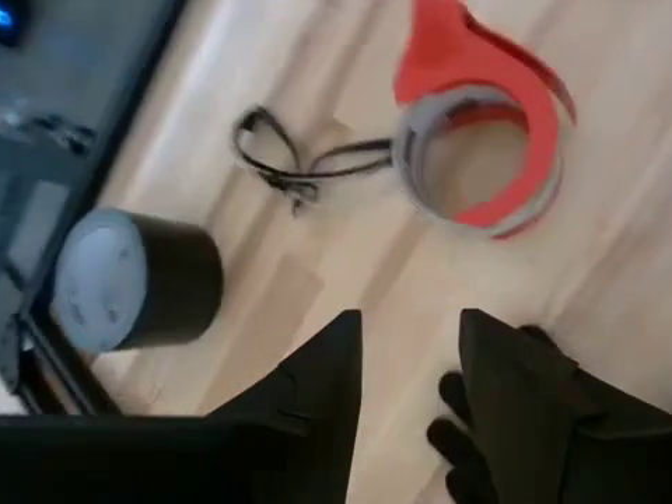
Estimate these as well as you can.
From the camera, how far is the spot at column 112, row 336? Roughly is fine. Around 323 millimeters.
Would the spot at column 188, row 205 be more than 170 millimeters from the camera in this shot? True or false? True.
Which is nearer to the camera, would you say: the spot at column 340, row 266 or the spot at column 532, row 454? The spot at column 532, row 454.
